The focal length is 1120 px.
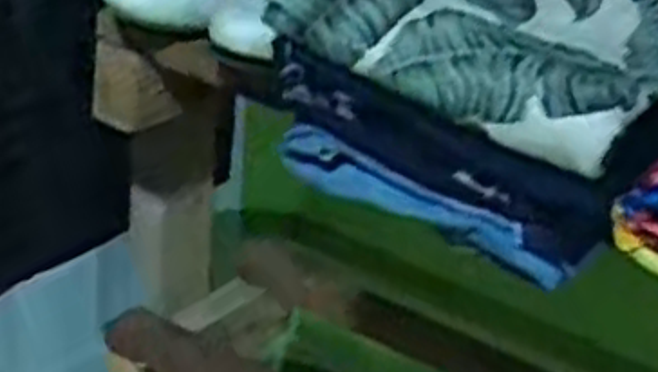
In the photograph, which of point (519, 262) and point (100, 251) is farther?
point (100, 251)

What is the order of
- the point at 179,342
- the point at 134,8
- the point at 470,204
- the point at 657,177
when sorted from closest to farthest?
the point at 657,177
the point at 470,204
the point at 134,8
the point at 179,342

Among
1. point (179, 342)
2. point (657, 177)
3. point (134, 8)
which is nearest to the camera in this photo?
point (657, 177)

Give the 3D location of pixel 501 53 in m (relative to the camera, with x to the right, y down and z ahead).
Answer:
(0.087, -0.067, 0.556)

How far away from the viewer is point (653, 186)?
526mm

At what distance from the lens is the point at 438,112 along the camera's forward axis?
1.817 feet

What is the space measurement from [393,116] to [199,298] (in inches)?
15.93

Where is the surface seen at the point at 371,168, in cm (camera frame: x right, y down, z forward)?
(2.3, -0.9, 60.6)

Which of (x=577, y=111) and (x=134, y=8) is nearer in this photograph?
(x=577, y=111)

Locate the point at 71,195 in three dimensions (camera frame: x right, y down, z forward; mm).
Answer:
(-193, 7, 859)

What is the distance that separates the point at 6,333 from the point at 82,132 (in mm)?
177

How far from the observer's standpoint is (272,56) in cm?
59.8

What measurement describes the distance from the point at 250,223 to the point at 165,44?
39.6 cm

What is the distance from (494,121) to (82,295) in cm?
48.8

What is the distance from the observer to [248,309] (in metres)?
1.004

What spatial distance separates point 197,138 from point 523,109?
1.226ft

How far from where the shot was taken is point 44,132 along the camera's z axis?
31.77 inches

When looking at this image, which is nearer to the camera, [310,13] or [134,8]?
[310,13]

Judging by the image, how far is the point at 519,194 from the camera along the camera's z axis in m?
0.566

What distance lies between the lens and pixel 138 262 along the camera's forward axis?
0.921 m

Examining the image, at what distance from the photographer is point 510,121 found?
541 mm

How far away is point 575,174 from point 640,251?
0.163ft

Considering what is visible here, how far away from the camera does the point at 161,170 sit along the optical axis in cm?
87.9
